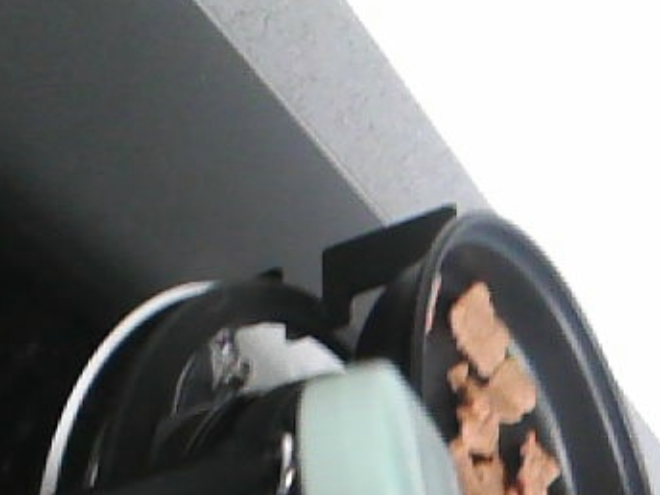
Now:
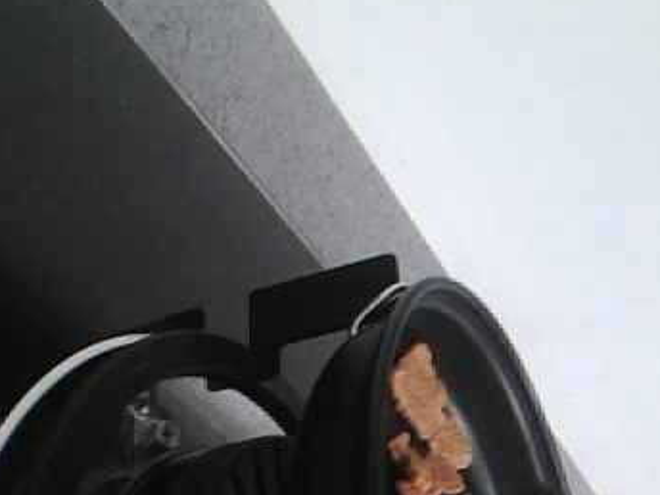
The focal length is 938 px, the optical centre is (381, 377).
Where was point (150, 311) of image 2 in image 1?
[231, 267]
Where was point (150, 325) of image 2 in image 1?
[229, 275]
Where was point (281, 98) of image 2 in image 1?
[355, 81]
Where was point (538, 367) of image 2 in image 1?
[624, 348]
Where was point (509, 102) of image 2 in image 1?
[578, 76]
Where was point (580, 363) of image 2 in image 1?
out of view
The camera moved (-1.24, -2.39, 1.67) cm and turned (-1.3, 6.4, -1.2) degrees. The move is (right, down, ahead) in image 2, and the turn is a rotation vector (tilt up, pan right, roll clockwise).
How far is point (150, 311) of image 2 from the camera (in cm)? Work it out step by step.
Match in image 1: (231, 267)
Lens distortion: small
Without the rotation = (231, 267) rotated by (1.3, -6.4, 1.2) degrees = (123, 238)
Parallax in y = 238 - 311 = -73 px
Pixels from centre = 238 - 377 = -139 px
Depth = (focal length × move down - pixels from centre × move ahead) / parallax = (938 × (-2.39) - (-139) × 1.67) / (-73) = (-2241.82 - (-232.13)) / (-73) = -2009.69 / (-73) = 27.5 cm
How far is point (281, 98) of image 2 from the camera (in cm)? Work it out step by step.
Match in image 1: (355, 81)
Lens distortion: small
Without the rotation = (355, 81) rotated by (1.3, -6.4, 1.2) degrees = (255, 53)
Parallax in y = 53 - 98 = -45 px
Pixels from centre = 53 - 377 = -324 px
Depth = (focal length × move down - pixels from centre × move ahead) / parallax = (938 × (-2.39) - (-324) × 1.67) / (-45) = (-2241.82 - (-541.08)) / (-45) = -1700.74 / (-45) = 37.8 cm
